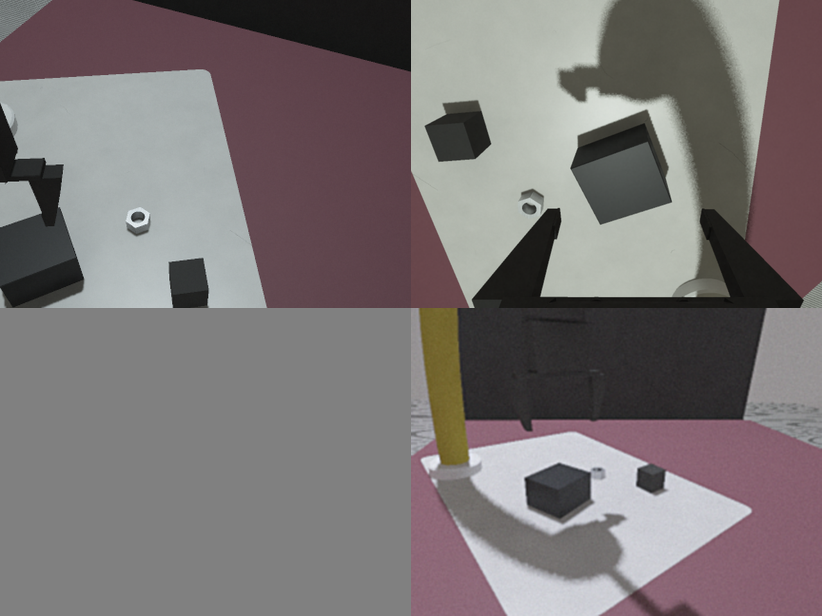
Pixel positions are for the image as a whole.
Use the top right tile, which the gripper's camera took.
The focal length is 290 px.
Operator: How far does the camera sit from the spot at pixel <808, 301>?
Robot: 132.5 cm.
Operator: Depth to the block @ <458, 136>, please.
Robot: 26.4 cm.
Operator: what depth is the nut @ <530, 209> at
Robot: 33.5 cm.
Operator: Please report the distance between the lens and the box @ <621, 174>.
Robot: 26.4 cm.
